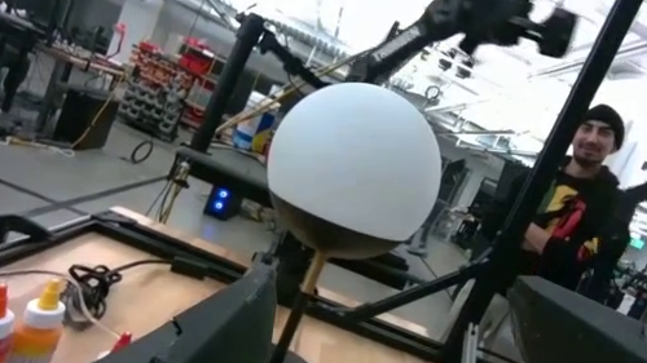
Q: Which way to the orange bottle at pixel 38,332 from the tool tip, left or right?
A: left
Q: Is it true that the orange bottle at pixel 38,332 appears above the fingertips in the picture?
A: no
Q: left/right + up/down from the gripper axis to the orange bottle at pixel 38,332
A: 304 millimeters left, then 174 millimeters down
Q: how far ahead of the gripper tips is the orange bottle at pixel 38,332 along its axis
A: 222 millimeters
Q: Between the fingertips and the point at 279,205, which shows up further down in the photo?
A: the fingertips
